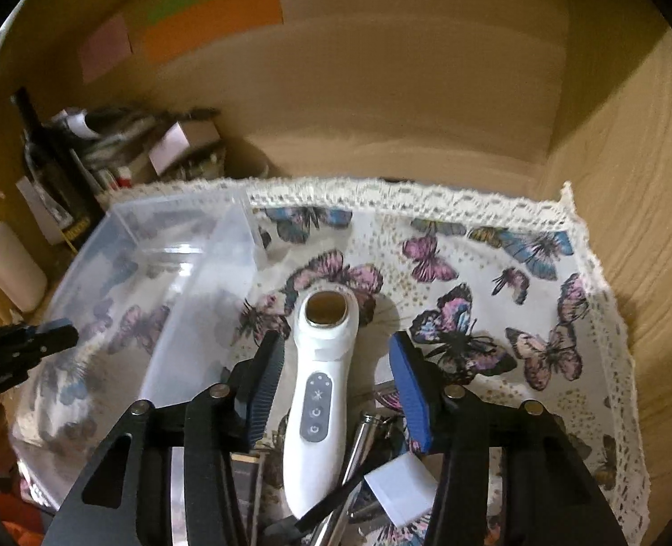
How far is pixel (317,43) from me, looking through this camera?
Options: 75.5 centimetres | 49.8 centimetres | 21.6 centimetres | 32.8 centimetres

21.6 centimetres

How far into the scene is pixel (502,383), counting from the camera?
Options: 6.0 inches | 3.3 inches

6.0 inches

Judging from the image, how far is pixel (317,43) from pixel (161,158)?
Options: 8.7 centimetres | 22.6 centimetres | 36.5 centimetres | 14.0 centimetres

22.6 centimetres

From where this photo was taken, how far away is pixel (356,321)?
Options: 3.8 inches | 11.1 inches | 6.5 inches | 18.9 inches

6.5 inches

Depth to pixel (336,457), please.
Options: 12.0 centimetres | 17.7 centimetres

12.0 centimetres

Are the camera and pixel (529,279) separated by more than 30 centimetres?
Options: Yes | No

No

